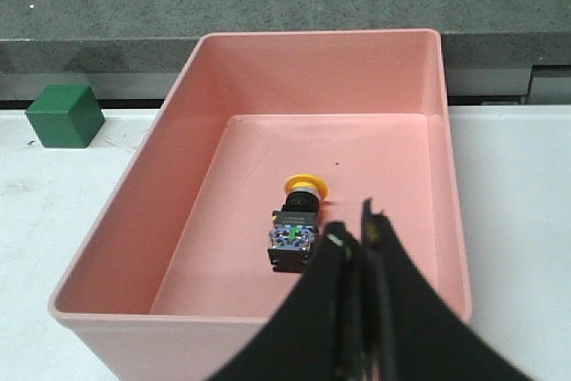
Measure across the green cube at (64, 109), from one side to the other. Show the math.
Actual size ≈ 6.5 cm
Opposite edges: (64, 85), (64, 147)
Size in the image = 147 - 85 = 62 px
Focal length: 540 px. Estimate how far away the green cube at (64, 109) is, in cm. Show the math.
Depth = focal length × actual size / size in the image = 540 × 6.5 / 62 = 56.6 cm
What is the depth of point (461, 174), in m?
0.510
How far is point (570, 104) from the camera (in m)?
0.592
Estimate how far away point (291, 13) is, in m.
0.590
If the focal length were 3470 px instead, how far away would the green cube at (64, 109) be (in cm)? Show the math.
Depth = focal length × actual size / size in the image = 3470 × 6.5 / 62 = 363.8 cm
